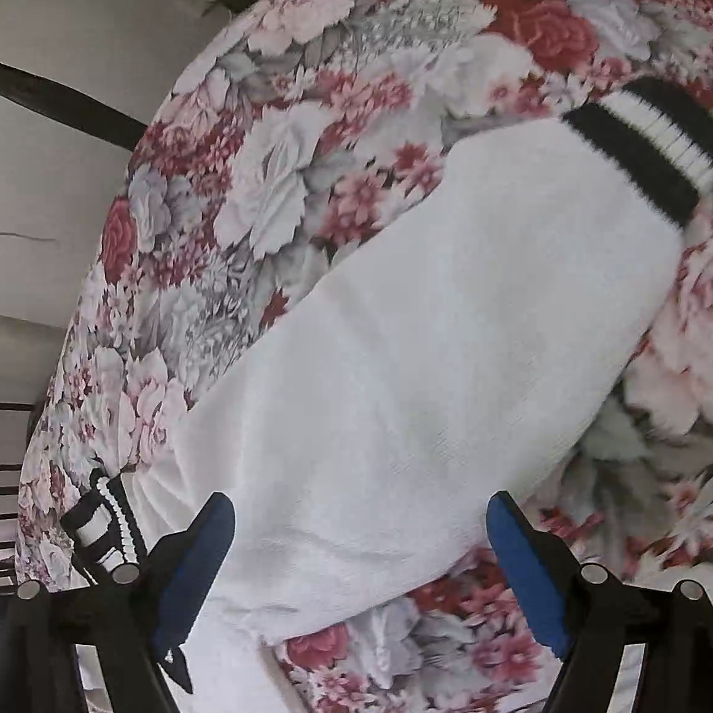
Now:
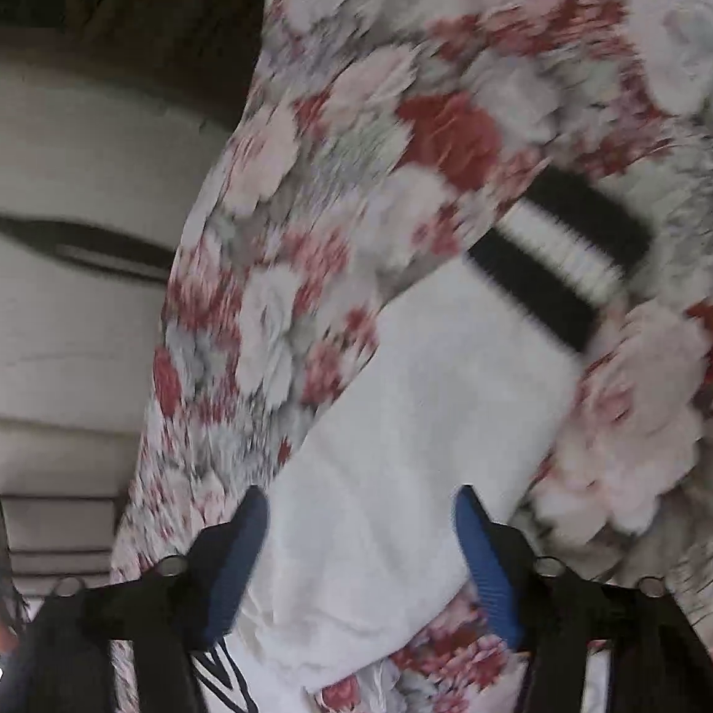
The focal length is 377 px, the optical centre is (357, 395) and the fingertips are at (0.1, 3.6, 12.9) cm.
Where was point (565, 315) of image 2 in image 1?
[670, 194]
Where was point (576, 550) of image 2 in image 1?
[677, 439]
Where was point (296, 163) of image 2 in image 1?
[350, 16]
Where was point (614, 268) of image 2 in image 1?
out of view
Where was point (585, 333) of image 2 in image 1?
[688, 214]
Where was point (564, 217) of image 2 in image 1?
[668, 112]
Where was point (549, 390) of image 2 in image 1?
[652, 259]
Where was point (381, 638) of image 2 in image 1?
[393, 569]
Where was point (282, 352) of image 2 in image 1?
[293, 190]
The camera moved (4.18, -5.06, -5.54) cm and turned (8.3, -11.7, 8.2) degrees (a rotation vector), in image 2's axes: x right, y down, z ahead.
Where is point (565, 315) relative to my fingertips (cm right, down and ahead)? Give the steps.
Match in image 1: (670, 194)
Lens distortion: too large to triangulate
Depth by eye: about 13.1 cm
Right of the camera: about 8.3 cm
Down from the camera: about -3.2 cm
From the fingertips = (right, down, depth) - fingertips = (8.3, -3.2, 13.1) - (0.1, 3.6, 12.9) = (8.2, -6.8, 0.2) cm
Is that point where the fingertips would close? no
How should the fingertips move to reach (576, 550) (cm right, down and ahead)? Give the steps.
Match in image 1: (677, 439)
Lens distortion: too large to triangulate
Depth by eye: about 12.4 cm
Right of the camera: about 8.8 cm
Down from the camera: about 6.3 cm
From the fingertips = (right, down, depth) - fingertips = (8.8, 6.3, 12.4) - (0.1, 3.6, 12.9) = (8.7, 2.7, -0.5) cm
Is that point where the fingertips would close? no
